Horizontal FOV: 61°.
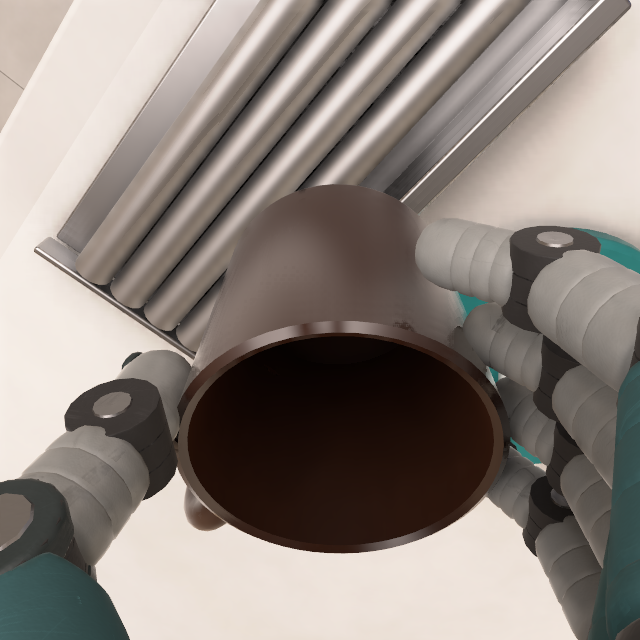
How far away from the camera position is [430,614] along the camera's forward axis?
0.525 metres

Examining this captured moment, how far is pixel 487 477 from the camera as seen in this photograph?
0.469ft

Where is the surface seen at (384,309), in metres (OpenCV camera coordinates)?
(0.014, -0.002, 0.121)

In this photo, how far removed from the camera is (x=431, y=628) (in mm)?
537

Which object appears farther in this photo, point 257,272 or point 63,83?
point 63,83

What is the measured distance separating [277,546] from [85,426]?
1.334 feet

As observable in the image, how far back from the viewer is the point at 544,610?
517 mm

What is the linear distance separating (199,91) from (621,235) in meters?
0.254

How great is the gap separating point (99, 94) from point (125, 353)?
16.9 centimetres

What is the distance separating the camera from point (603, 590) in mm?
73

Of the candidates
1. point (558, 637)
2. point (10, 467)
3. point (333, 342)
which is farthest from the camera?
point (558, 637)

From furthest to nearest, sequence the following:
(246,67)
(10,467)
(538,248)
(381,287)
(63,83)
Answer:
(10,467) → (63,83) → (246,67) → (381,287) → (538,248)

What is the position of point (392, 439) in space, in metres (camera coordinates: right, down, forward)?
(0.025, 0.041, 0.189)

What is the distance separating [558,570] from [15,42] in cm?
130.9

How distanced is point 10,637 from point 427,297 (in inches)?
4.08

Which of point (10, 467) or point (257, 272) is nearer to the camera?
point (257, 272)

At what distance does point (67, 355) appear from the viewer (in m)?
0.382

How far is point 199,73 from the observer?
28.0cm

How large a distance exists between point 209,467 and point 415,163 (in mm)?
203

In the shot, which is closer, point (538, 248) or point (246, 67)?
point (538, 248)

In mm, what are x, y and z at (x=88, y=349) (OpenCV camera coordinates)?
(-161, 21, 379)

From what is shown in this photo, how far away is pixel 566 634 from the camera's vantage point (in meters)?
0.535

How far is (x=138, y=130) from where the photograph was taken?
295mm
